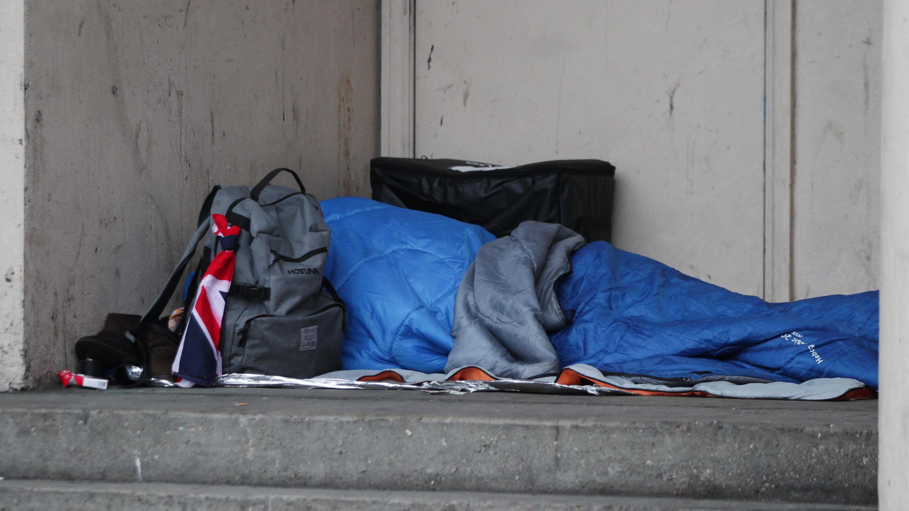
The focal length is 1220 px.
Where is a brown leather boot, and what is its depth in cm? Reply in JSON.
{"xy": [112, 343], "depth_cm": 288.3}
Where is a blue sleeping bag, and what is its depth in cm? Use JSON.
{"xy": [599, 297], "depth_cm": 318.9}
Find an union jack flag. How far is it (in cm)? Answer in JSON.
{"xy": [207, 314], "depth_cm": 289.0}
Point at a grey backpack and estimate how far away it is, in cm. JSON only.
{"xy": [269, 283], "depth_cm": 296.7}
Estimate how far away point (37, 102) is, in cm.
277.8
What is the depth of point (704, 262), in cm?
414.6
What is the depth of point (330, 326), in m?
3.058
